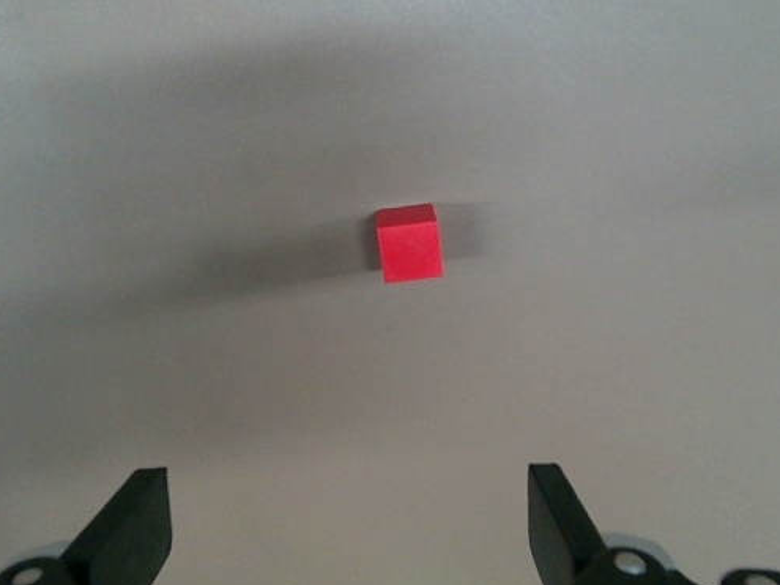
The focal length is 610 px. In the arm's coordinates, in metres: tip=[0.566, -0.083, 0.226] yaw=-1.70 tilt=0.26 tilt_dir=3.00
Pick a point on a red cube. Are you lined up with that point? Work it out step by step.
Red cube: pixel (407, 240)
Where the gripper would land: (369, 215)
Offset right in the image ≈ 0.023 m
Offset up in the image ≈ -0.005 m
Image right, in the arm's axes = (cos(yaw), sin(yaw)) = (cos(-1.70), sin(-1.70)) = (-0.129, -0.992)
Image up, in the arm's axes = (-sin(yaw), cos(yaw)) = (0.992, -0.129)
Move = offset right × image right + offset up × image up = 0.023 × (-0.129, -0.992) + (-0.005) × (0.992, -0.129) = (-0.008, -0.022) m
New position = tip + move = (0.566, -0.083) + (-0.008, -0.022) = (0.558, -0.105) m
Length of the move = √((-0.008)² + (-0.022)²) = 0.023 m
Lined up (within 0.02 m)? 0.023 ≥ 0.02, so no
